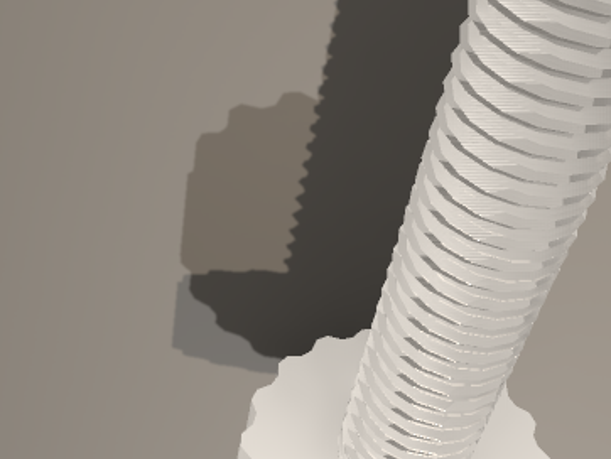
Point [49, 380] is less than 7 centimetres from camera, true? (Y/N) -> N
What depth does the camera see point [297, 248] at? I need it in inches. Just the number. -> 5.6
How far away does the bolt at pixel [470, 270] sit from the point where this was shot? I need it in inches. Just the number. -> 3.9
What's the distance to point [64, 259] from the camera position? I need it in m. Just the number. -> 0.141
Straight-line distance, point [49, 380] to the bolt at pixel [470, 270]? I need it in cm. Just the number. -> 8.9
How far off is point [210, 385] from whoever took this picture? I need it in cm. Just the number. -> 16.4
